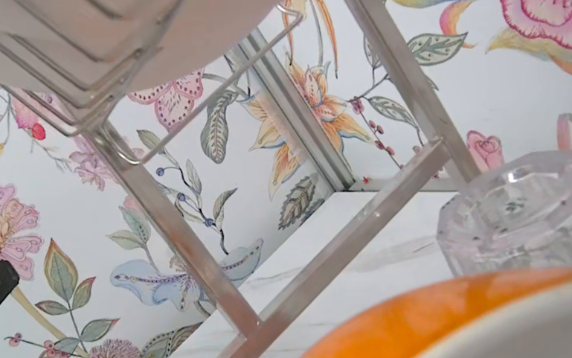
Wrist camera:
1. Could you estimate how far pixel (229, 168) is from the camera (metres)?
0.78 metres.
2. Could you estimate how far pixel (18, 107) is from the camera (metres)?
0.65 metres.
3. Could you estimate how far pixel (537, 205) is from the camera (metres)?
0.23 metres.
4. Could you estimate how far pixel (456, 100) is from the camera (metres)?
0.58 metres.
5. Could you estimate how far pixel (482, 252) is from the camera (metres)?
0.23 metres.
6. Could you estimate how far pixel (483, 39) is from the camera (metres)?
0.51 metres.
